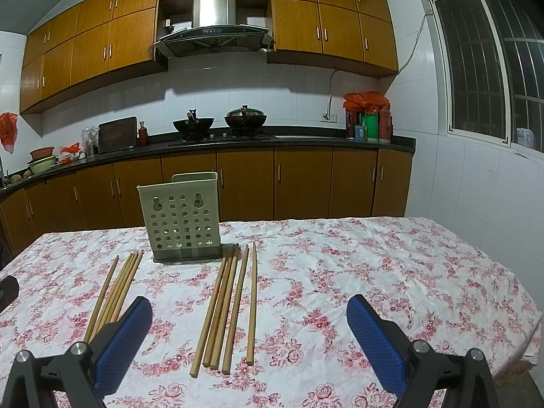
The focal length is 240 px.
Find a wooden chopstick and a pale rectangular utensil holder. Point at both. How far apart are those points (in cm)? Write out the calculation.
Wooden chopstick: at (227, 357), depth: about 23.0 cm
Pale rectangular utensil holder: at (181, 209), depth: about 37.4 cm
Difference across the image: about 19.6 cm
Depth difference = 37.4 - 23.0 = 14.4 cm
Distance = sqrt(difference across the image^2 + depth difference^2) = sqrt(19.6^2 + 14.4^2) = 24.3 cm
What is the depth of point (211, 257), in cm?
42.1
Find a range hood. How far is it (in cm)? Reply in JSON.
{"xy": [206, 40], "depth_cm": 131.1}
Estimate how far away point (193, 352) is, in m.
0.235
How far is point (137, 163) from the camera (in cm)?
144.9
